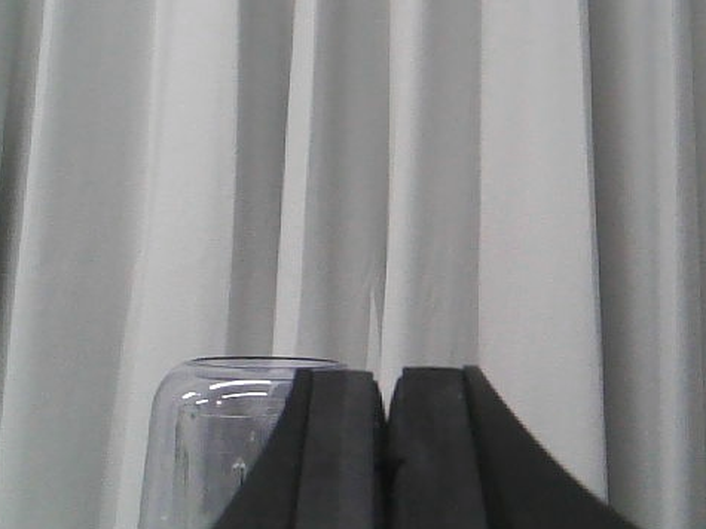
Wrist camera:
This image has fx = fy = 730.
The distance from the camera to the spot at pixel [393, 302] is 79 cm.
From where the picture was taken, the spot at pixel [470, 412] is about 10 cm away.
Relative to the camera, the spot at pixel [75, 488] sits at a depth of 79 cm.
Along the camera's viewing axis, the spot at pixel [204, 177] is 79 cm out.
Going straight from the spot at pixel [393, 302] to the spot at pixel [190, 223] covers 23 cm.
